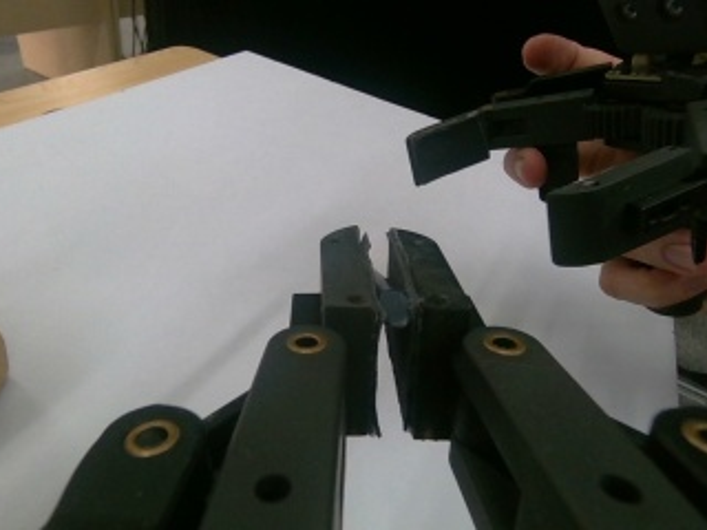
Q: What is the true 3D distance from point (359, 175) to point (427, 314)?
A: Approximately 13.3 inches
Q: how far point (20, 440) from point (568, 65)
A: Approximately 11.4 inches
Q: what depth is point (555, 58) at
A: Approximately 8.9 inches
Q: Out of point (155, 246) and point (568, 65), which is closer in?
A: Point (568, 65)
Q: the depth at point (427, 314)?
A: Approximately 3.2 inches
